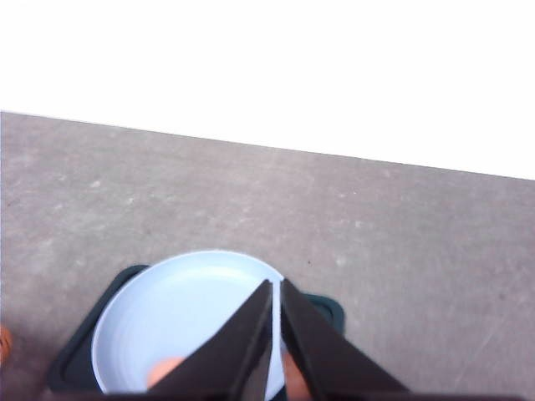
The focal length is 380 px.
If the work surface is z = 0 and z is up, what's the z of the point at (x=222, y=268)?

0.022 meters

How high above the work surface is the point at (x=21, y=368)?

0.000 meters

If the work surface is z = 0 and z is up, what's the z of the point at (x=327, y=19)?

0.229 meters

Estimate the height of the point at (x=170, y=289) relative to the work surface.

0.016 meters

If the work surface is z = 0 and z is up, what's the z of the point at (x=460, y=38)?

0.216 meters

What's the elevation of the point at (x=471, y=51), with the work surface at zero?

0.199 meters

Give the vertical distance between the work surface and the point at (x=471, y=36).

0.220 meters

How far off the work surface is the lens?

0.351 meters

